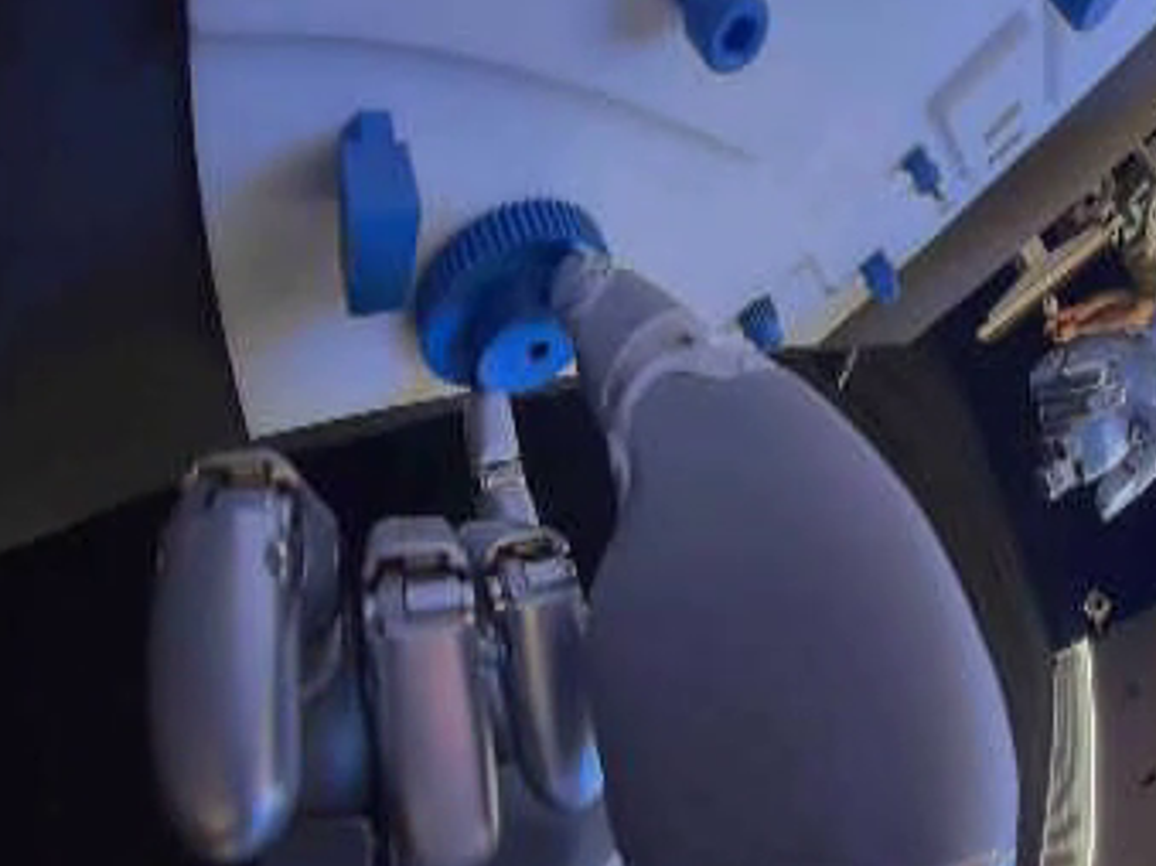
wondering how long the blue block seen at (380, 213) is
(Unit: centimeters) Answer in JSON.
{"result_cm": 3.0}
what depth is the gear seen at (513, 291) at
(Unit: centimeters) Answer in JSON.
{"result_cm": 11.9}
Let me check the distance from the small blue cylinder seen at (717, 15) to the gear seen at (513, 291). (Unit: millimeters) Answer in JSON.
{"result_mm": 78}
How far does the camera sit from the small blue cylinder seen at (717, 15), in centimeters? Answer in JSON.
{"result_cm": 5.6}
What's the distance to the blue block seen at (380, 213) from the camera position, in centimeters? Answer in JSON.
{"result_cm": 6.1}
